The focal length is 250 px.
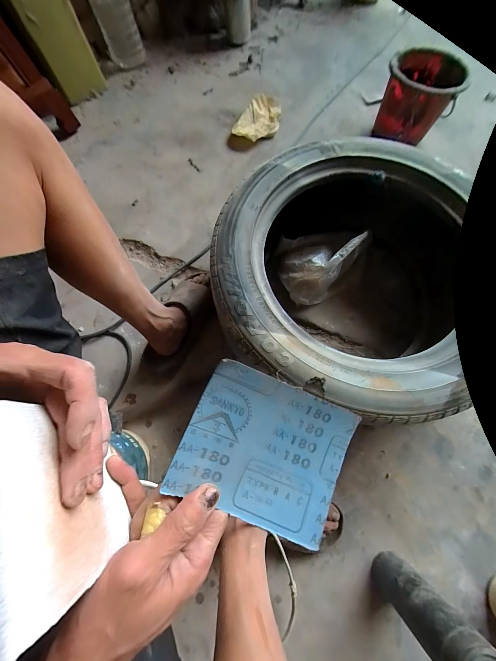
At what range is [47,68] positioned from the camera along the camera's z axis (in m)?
0.80

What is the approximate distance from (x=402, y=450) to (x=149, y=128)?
1189 mm

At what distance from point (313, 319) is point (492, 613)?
0.62 m

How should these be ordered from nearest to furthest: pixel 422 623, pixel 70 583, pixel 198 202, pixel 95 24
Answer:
pixel 70 583 → pixel 422 623 → pixel 198 202 → pixel 95 24

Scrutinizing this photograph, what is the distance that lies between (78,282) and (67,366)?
0.884 feet

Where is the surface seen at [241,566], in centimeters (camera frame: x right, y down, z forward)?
(-0.9, 33.8, 35.8)

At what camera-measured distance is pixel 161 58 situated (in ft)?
3.37

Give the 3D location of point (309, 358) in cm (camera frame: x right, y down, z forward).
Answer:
(9.6, 4.4, 38.8)

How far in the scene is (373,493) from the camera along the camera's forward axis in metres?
0.52

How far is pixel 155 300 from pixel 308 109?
2.754 ft

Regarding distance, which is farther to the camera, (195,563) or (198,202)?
(198,202)

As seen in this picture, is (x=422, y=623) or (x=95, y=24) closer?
(x=422, y=623)

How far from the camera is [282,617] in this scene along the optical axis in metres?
0.45

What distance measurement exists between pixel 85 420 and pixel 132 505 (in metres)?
0.10

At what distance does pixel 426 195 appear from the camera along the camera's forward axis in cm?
51.7

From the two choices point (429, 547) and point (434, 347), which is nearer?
point (434, 347)

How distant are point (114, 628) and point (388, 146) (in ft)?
2.47

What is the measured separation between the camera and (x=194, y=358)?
1.845 ft

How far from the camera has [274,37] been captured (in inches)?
36.96

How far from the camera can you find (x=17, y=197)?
0.24m

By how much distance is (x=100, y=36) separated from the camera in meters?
0.90

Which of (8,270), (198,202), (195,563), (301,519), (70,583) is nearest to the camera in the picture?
(70,583)

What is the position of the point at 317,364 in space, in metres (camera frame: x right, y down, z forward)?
(0.107, 0.053, 0.385)
